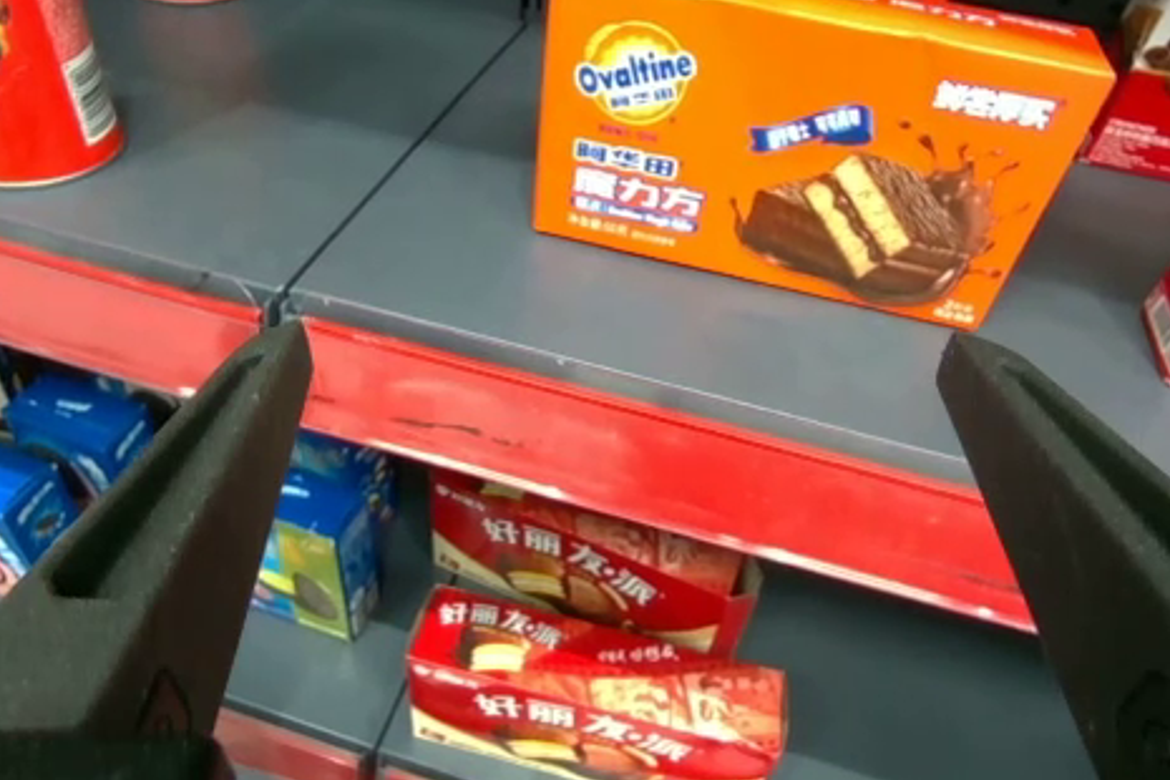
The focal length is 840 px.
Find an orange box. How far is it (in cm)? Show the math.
Position in the image: (816, 129)
Edge pixels: (544, 89), (1056, 183)
Apparent span = sqrt((1056 - 544)^2 + (183 - 89)^2) = 521 px
Physical span ≈ 17.7 cm
Depth = focal length * physical span / apparent span = 840 * 17.7 / 521 = 28.5 cm
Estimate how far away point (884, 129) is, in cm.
27.9
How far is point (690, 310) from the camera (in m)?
0.315
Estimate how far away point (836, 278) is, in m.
0.321
